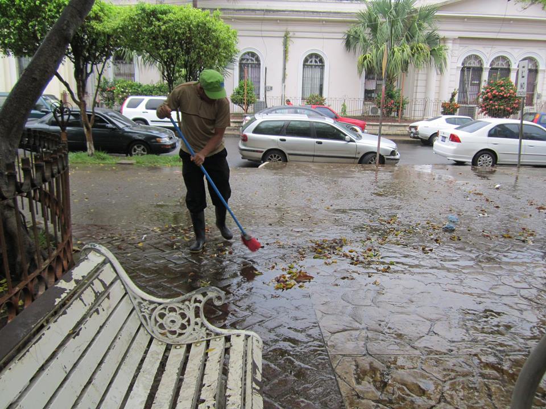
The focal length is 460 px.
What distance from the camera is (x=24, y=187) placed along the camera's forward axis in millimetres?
2367

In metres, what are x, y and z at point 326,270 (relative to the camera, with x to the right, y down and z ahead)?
(0.55, 0.68, 4.73)

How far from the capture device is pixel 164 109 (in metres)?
4.49

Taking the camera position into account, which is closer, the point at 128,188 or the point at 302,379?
the point at 302,379

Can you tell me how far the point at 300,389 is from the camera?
9.35ft

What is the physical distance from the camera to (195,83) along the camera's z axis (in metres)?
4.68

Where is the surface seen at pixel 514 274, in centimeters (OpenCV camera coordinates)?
(251, 73, 476)

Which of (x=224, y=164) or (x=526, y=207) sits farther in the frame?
(x=526, y=207)

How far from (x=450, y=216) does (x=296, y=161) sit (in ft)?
19.5

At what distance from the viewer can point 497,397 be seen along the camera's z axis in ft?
9.23

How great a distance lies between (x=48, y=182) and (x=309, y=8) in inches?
1013

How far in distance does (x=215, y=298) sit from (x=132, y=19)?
9.61 meters

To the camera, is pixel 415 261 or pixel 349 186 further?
pixel 349 186

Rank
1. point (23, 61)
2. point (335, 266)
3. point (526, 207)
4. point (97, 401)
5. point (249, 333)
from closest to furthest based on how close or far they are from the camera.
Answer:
point (97, 401) → point (249, 333) → point (335, 266) → point (526, 207) → point (23, 61)

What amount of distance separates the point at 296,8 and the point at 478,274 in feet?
79.4

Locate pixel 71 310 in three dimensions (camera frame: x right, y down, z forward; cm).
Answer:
(-88, 46, 200)

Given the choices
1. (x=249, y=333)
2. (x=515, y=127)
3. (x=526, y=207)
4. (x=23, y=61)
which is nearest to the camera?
(x=249, y=333)

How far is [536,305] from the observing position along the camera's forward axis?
13.3 ft

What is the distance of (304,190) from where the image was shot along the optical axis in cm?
884

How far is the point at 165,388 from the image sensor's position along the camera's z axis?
2.25 meters

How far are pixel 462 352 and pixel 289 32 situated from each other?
24.7 metres

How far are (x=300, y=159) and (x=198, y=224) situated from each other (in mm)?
7422

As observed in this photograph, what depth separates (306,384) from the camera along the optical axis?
9.50 ft
